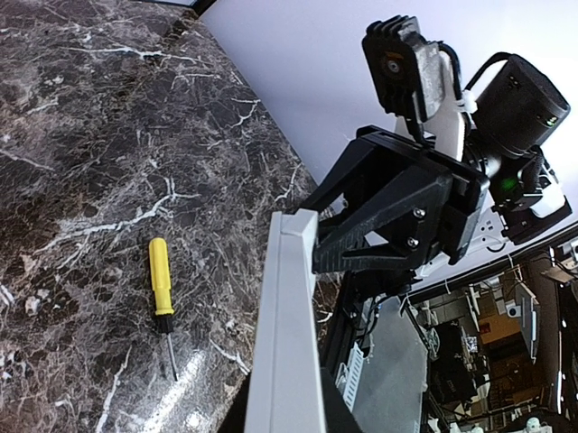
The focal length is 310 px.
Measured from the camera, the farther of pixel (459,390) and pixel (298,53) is pixel (459,390).
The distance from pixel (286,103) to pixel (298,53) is 0.127 meters.
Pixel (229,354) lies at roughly 0.333 meters from the camera.
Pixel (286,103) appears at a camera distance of 0.721 meters.
